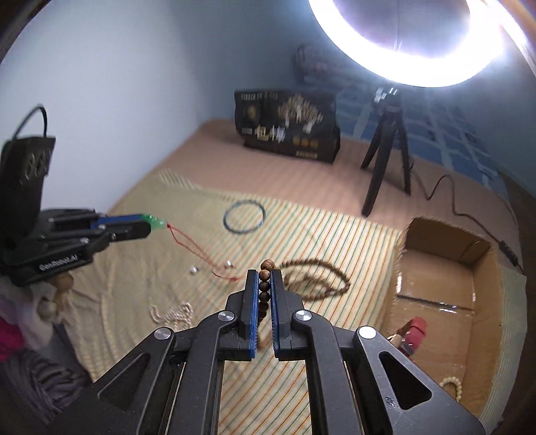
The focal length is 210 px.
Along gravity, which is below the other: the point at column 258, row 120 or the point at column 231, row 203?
The point at column 231, row 203
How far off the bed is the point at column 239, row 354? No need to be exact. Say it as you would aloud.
Eighteen centimetres
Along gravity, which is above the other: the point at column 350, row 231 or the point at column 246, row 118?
The point at column 246, row 118
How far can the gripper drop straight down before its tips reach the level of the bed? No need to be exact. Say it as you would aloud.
Thirteen centimetres
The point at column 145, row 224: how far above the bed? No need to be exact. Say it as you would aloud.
Fourteen centimetres
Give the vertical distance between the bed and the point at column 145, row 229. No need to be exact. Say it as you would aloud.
Fourteen centimetres
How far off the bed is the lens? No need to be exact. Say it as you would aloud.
Twenty-six centimetres
